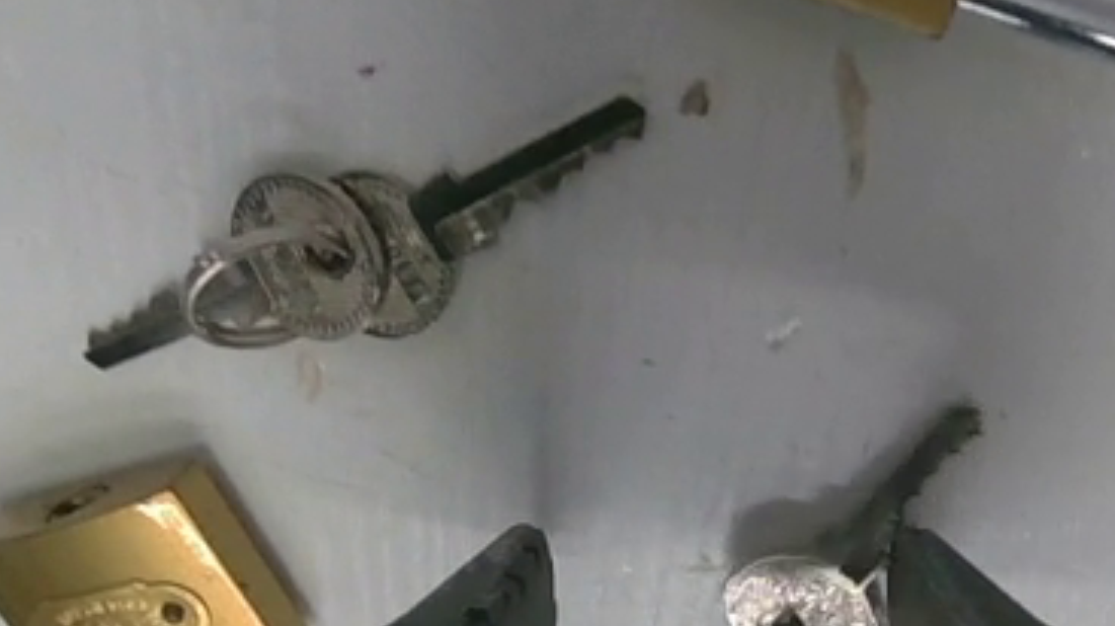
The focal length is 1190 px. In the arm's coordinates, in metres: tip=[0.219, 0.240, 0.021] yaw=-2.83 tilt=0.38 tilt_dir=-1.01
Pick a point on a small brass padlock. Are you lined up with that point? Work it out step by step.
Small brass padlock: pixel (132, 581)
Spot straight below the gripper: (725, 539)
Offset right in the picture ≈ -0.075 m
Offset up in the picture ≈ -0.004 m
Picture right, in the arm's axes = (cos(yaw), sin(yaw)) = (cos(-2.83), sin(-2.83)) = (-0.952, -0.307)
Picture up, in the arm's axes = (-sin(yaw), cos(yaw)) = (0.307, -0.952)
Move = offset right × picture right + offset up × picture up = -0.075 × (-0.952, -0.307) + (-0.004) × (0.307, -0.952) = (0.070, 0.027) m
Goal = tip + move = (0.219, 0.240) + (0.070, 0.027) = (0.289, 0.267) m
Length of the move = √(0.070² + 0.027²) = 0.075 m
Lined up (within 0.02 m)? 0.075 ≥ 0.02, so no
